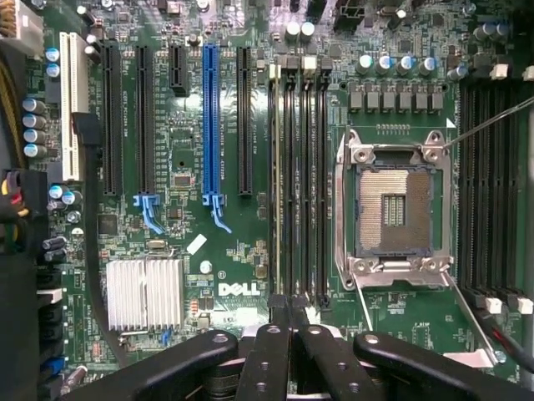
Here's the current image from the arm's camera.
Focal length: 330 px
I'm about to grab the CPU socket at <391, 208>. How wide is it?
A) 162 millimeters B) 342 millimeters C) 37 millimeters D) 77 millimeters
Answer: D
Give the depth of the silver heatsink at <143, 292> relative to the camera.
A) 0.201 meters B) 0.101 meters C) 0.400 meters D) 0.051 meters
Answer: A
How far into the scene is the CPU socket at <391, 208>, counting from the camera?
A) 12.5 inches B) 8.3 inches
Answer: B
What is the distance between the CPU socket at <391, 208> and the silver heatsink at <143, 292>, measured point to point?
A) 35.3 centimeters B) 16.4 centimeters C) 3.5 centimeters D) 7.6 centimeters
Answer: B
